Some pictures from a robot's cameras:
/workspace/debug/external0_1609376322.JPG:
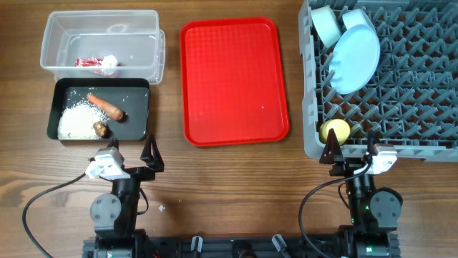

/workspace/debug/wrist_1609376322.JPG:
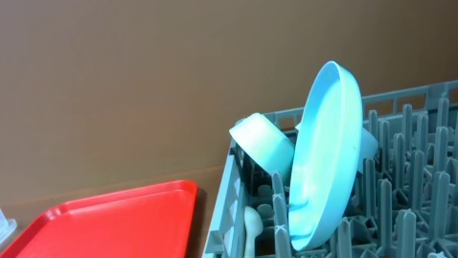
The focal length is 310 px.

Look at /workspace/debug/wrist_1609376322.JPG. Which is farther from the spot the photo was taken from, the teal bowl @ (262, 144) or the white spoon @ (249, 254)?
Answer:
The teal bowl
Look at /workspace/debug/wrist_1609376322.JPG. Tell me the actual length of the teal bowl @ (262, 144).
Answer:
Around 0.095m
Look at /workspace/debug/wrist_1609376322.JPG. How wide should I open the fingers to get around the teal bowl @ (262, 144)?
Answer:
Around 0.052m
